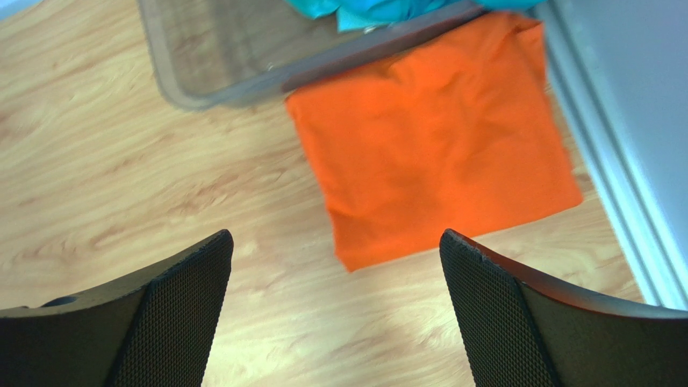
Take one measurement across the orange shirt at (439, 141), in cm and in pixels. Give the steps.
Real size: about 23.3 cm
Edges: (318, 182), (550, 104)
Size in the image = sqrt((550 - 318)^2 + (182 - 104)^2) = 245 px
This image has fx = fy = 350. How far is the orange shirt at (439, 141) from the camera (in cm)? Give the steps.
Distance = focal length * real size / size in the image = 350 * 23.3 / 245 = 33.3 cm
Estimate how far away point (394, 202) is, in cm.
34.2
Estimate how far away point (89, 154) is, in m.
0.433
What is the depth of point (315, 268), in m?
0.370
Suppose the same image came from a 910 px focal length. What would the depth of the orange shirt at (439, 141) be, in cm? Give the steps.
Distance = focal length * real size / size in the image = 910 * 23.3 / 245 = 86.5 cm
